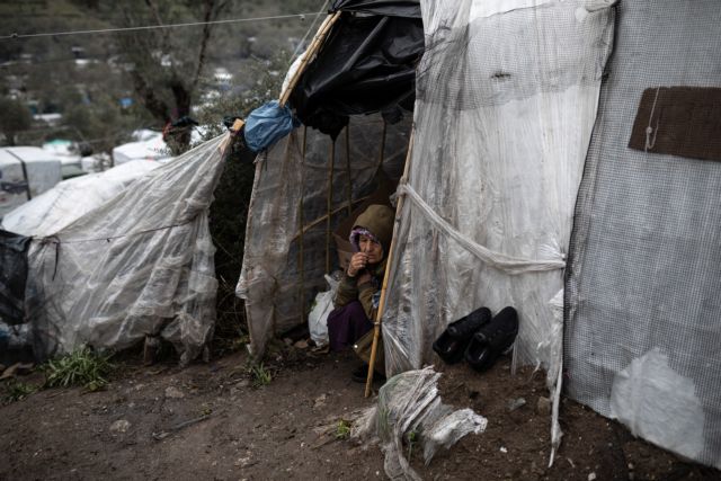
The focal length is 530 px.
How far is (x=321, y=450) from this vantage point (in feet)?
11.0

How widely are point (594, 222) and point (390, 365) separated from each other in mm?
1727

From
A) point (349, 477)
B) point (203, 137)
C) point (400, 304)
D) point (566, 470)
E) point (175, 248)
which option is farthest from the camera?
point (203, 137)

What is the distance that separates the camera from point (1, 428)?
4.22m

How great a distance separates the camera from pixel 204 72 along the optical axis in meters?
11.1

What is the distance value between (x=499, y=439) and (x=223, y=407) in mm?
2438

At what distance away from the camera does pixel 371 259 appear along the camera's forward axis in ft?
13.7

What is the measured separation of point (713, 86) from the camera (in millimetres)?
2348

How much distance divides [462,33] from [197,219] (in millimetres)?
2967

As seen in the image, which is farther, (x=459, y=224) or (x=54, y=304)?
(x=54, y=304)

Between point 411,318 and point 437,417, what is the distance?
0.82 m

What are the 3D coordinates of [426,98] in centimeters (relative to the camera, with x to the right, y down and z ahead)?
(44, -95, 351)

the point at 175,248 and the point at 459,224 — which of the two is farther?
the point at 175,248

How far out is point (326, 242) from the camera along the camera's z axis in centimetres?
542

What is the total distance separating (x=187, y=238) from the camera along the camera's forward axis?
16.3 ft

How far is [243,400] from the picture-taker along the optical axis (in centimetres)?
437

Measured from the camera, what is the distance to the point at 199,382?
4738 mm

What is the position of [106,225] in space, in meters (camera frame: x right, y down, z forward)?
(-2.49, -0.14, 5.15)

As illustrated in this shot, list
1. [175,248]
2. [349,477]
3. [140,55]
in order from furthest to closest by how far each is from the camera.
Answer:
1. [140,55]
2. [175,248]
3. [349,477]

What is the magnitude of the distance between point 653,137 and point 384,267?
2.20 meters

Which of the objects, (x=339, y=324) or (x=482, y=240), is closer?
(x=482, y=240)

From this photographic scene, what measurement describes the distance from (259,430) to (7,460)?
1831 millimetres

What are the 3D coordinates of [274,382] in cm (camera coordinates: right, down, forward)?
(-76, 124, 461)
